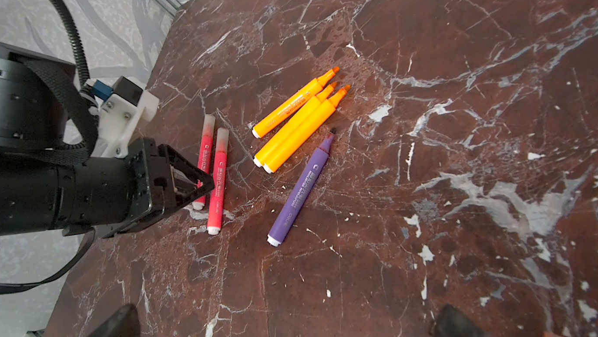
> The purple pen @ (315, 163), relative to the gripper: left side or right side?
right
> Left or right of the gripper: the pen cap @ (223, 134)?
left
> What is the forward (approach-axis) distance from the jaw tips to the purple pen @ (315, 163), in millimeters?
190
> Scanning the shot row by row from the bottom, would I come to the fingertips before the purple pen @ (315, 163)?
yes
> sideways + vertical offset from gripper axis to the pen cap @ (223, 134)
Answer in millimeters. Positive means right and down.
[-77, 74]
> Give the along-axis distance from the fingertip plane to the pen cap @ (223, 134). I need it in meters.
0.304
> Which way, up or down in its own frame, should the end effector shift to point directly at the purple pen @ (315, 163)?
down
